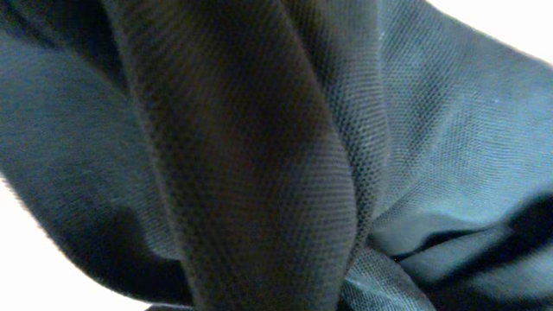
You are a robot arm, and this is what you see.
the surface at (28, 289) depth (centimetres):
21.6
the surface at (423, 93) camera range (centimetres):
9.9
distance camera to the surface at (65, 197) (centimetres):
8.5
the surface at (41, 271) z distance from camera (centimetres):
19.9
